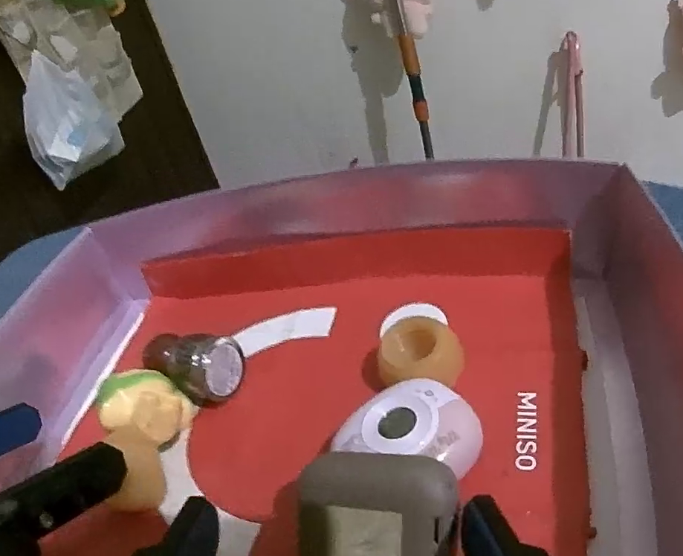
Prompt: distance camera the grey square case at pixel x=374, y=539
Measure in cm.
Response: ~11.0 centimetres

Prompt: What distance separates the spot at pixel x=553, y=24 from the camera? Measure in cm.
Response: ~89.6 centimetres

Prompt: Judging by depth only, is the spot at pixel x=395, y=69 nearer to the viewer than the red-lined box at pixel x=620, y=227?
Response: no

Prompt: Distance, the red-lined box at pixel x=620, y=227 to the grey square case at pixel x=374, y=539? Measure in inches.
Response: ~6.5 inches

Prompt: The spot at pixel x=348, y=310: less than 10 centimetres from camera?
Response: no

